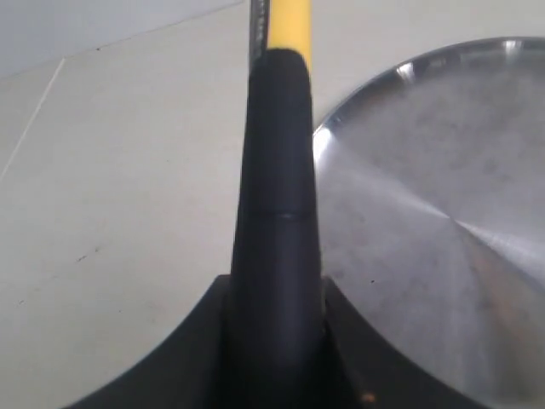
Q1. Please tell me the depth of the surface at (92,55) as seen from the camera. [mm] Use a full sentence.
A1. The camera sees the surface at (92,55) at a depth of 788mm.

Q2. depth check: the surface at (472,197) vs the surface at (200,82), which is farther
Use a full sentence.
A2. Out of the surface at (472,197) and the surface at (200,82), the one further from the camera is the surface at (200,82).

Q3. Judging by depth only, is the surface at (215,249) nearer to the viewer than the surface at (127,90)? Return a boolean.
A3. True

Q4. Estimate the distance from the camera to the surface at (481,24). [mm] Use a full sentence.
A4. The z-distance from the camera to the surface at (481,24) is 344mm.

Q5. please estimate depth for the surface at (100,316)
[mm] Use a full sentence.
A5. The surface at (100,316) sits 442mm from the camera.

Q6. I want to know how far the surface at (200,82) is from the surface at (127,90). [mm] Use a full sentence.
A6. distance from the surface at (200,82) to the surface at (127,90) is roughly 160mm

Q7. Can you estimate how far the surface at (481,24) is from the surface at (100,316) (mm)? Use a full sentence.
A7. From the surface at (100,316) to the surface at (481,24) it is 450mm.

